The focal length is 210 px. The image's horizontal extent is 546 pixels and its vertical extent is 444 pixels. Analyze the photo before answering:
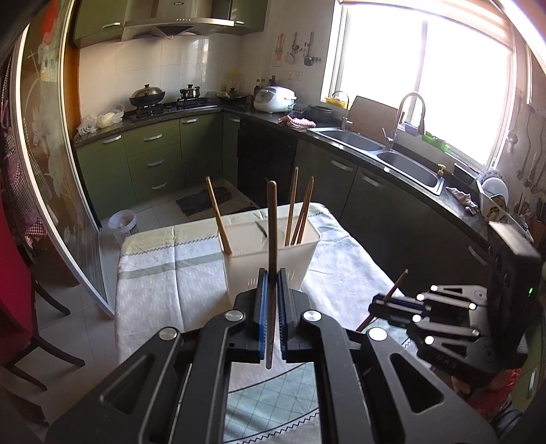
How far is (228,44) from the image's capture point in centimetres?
162.7

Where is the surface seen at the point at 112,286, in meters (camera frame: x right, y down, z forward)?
(-1.023, 0.405, 1.025)

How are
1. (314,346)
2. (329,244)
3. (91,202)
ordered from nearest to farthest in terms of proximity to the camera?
(314,346)
(329,244)
(91,202)

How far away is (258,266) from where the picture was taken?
0.292 meters

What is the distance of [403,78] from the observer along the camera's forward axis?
979 mm

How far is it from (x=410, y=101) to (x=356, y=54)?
57.8 cm

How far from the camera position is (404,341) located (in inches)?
12.52

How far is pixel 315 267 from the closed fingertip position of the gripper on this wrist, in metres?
0.351

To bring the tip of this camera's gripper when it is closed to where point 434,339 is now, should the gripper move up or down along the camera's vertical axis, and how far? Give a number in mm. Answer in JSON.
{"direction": "down", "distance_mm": 55}

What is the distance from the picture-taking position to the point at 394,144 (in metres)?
1.160

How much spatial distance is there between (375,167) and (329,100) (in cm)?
93.7

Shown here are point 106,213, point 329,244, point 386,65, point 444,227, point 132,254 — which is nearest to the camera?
point 132,254

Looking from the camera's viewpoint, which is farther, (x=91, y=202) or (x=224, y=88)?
(x=224, y=88)

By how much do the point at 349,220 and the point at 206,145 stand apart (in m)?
1.360

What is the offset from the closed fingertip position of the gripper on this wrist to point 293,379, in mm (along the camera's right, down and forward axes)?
(37, 217, 139)

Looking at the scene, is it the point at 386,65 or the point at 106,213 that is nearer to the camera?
the point at 386,65

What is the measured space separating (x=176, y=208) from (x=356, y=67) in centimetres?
191.2

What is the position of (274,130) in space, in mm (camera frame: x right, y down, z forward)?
(21, -584, 1235)

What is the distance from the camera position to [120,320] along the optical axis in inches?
11.59

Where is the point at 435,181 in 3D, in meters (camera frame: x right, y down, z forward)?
(0.924, -0.239, 0.894)

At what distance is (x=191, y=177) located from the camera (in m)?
1.808

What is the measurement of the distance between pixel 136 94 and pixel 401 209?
77.08 inches

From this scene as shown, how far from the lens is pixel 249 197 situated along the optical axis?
1788 millimetres

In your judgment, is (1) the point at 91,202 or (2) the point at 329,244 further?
(1) the point at 91,202

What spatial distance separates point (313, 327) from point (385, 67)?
1.723m

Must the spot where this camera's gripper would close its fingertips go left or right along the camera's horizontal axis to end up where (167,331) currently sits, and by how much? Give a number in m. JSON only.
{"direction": "left", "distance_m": 0.040}

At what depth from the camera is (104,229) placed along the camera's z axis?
1378 millimetres
